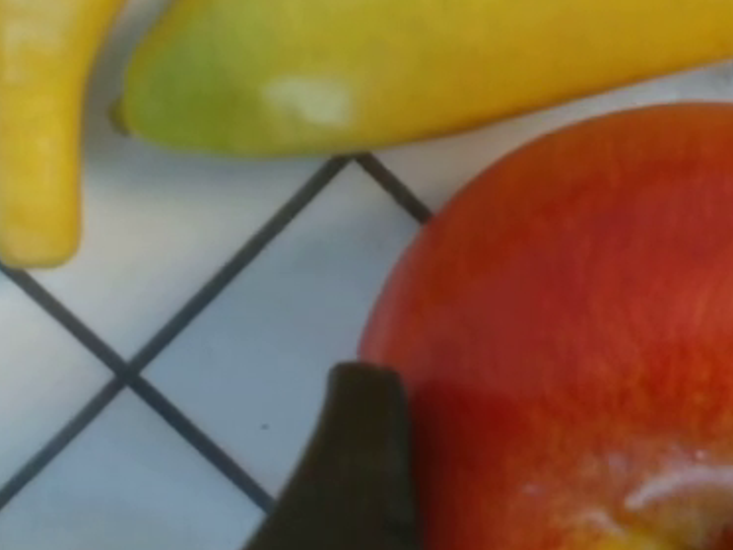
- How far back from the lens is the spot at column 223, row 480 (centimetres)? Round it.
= 18
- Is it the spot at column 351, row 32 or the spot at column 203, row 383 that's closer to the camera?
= spot at column 351, row 32
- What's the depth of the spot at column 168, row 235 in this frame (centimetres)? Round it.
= 17
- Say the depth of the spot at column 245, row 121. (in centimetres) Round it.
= 14
